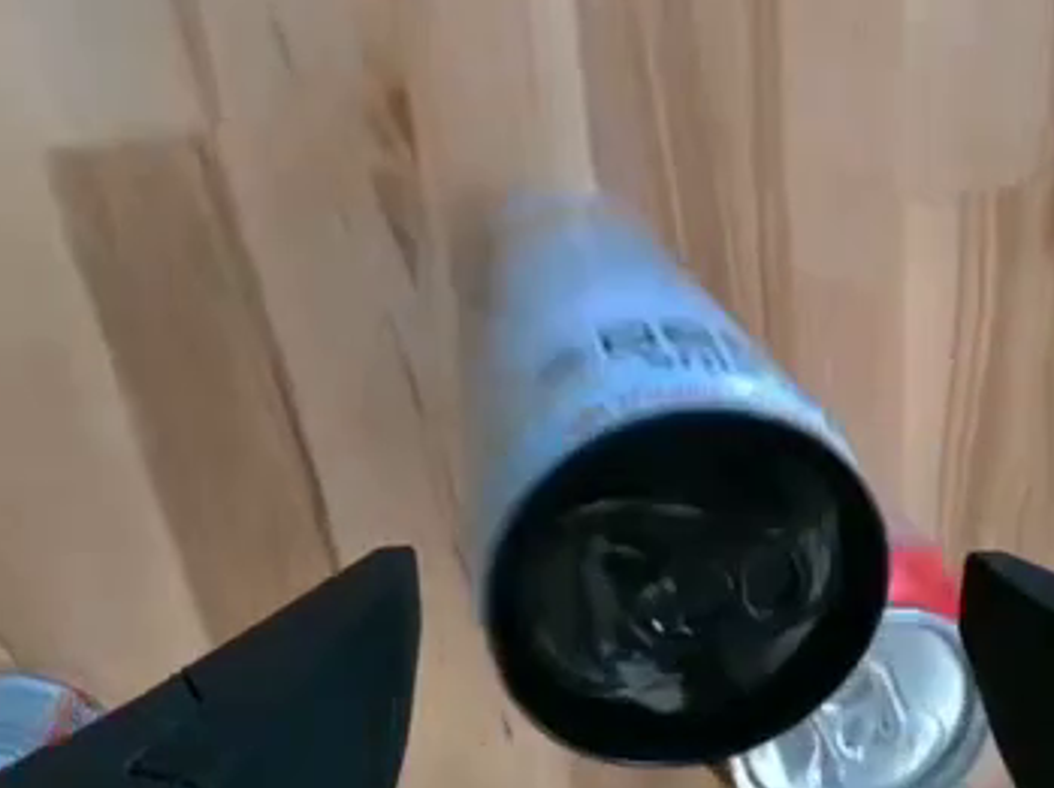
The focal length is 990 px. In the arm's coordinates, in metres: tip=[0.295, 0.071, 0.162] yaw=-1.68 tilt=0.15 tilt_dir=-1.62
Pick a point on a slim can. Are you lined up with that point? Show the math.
Slim can: pixel (681, 535)
Where the gripper would land: (682, 519)
Gap right in the picture: about 0.000 m
Gap up in the picture: about -0.002 m
Picture right, in the arm's axes = (cos(yaw), sin(yaw)) = (cos(-1.68), sin(-1.68)) = (-0.109, -0.994)
Picture up, in the arm's axes = (-sin(yaw), cos(yaw)) = (0.994, -0.109)
Move = gap right * picture right + gap up * picture up = 0.000 * (-0.109, -0.994) + (-0.002) * (0.994, -0.109) = (-0.002, 0.000) m
New position = tip + move = (0.295, 0.071) + (-0.002, 0.000) = (0.293, 0.071) m
Distance to move = sqrt((-0.002)^2 + 0.000^2) = 0.002 m
Lined up (within 0.02 m)? 0.002 < 0.02, so yes
